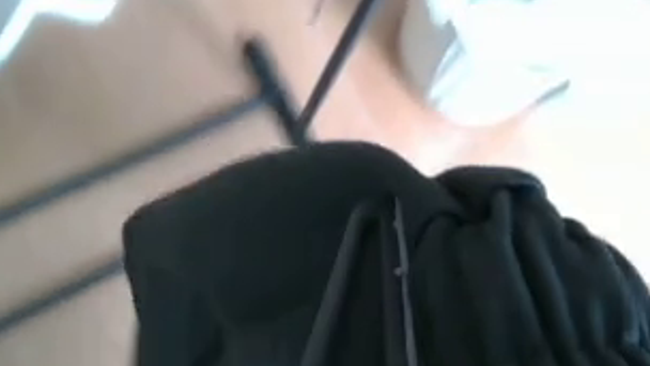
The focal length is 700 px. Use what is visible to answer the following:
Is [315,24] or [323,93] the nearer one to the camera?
[323,93]

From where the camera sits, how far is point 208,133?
130.6cm

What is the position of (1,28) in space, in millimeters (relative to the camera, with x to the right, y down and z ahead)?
(-535, -253, 1217)

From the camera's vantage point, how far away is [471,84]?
1217 millimetres

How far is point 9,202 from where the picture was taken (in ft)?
3.960

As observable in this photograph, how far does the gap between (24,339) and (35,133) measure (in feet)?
1.151

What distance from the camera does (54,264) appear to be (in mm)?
1196

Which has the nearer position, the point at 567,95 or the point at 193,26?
the point at 567,95

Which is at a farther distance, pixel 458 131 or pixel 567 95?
pixel 458 131

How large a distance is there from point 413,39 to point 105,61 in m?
0.557

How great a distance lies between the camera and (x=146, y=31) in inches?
52.53

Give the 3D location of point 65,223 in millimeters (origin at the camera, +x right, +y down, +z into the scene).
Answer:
(-440, 71, 1217)

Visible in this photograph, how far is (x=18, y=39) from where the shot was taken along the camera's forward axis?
4.202 feet

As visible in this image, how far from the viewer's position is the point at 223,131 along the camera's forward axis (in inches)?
51.67

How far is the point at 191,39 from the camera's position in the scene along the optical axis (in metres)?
1.347

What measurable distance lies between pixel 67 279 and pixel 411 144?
677 mm

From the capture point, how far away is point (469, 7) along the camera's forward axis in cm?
147.2

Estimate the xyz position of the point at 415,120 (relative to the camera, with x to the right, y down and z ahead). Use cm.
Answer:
(18.3, -12.3, 139.8)

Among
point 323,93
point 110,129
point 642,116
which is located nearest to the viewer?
point 323,93

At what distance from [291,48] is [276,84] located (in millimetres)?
101

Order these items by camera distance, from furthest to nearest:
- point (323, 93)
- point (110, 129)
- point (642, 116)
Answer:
1. point (642, 116)
2. point (110, 129)
3. point (323, 93)

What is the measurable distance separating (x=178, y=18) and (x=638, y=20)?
2.680 ft

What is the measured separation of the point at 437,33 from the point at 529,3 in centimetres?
34.9
